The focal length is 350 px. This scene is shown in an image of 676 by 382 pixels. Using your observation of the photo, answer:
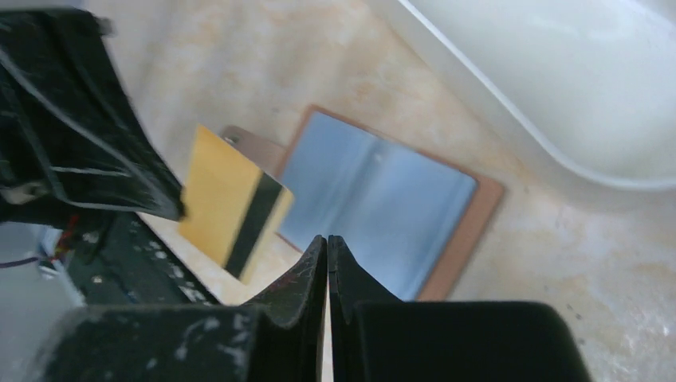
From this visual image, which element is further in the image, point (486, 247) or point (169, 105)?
point (169, 105)

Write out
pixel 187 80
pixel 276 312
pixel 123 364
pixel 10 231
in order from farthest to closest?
pixel 10 231
pixel 187 80
pixel 276 312
pixel 123 364

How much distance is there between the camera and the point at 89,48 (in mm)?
185

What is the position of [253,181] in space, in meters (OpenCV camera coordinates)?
(-0.039, -0.005, 0.159)

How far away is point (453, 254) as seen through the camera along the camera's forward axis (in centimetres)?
20.1

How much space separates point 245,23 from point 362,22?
0.14 meters

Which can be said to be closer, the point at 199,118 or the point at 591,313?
the point at 591,313

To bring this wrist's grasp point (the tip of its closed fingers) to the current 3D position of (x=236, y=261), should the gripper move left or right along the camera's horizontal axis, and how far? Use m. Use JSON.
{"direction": "left", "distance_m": 0.053}

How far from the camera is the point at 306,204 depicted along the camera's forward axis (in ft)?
0.84

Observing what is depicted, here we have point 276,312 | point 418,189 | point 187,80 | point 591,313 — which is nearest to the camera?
point 276,312

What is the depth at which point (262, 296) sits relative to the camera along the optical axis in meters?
0.08

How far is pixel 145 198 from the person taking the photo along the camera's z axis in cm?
19.4

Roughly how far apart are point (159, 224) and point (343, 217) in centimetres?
22.1

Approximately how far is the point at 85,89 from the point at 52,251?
38.5 centimetres

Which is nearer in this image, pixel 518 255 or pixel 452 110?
pixel 518 255

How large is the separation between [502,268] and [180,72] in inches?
14.87

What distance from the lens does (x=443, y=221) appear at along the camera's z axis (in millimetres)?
203

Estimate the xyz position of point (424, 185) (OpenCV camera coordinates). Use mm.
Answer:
(53, -5, 213)

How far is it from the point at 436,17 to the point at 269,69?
15.1 centimetres

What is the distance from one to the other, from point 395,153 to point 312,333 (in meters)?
0.18

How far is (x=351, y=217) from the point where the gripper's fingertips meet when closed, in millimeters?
87

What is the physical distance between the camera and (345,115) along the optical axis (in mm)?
264

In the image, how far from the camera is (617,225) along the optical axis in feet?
0.56

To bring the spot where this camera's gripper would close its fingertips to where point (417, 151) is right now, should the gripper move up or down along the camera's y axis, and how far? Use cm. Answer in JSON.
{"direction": "up", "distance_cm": 4.8}

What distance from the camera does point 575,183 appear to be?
0.597ft

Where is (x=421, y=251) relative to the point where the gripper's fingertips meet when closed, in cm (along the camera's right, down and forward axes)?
(5.4, 1.4, 5.8)

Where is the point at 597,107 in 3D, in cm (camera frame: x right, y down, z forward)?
(13.9, -4.6, 18.3)
